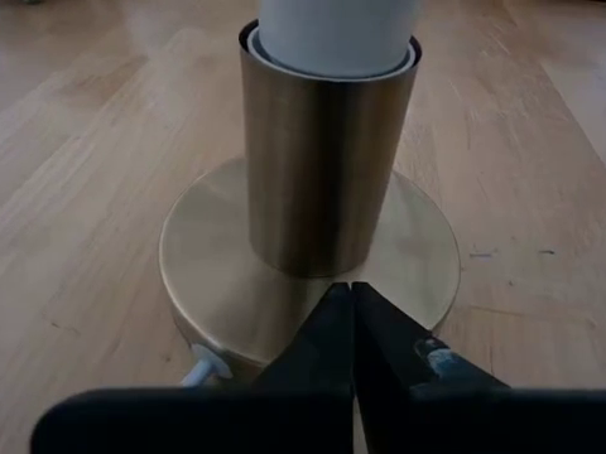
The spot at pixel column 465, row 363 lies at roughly 64 millimeters from the camera.
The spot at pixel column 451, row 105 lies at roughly 299 millimeters from the camera.
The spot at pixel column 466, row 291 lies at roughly 177 millimeters from the camera.
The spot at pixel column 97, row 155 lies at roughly 229 millimeters from the camera.
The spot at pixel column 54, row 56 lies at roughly 314 millimeters from the camera.
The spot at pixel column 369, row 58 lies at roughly 81 millimeters from the camera.
